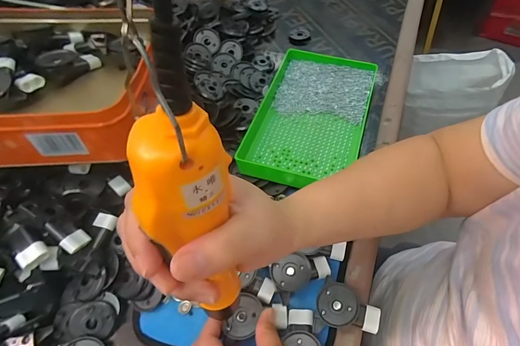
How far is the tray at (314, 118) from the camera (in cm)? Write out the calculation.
Edge pixels: (319, 53), (290, 186)
Physical span ≈ 20.0 cm
Apparent span = √((319 - 290)² + (186 - 53)²) = 136 px
Focal length ≈ 330 px
Distance from the camera = focal length · physical span / apparent span = 330 · 20.0 / 136 = 48.5 cm
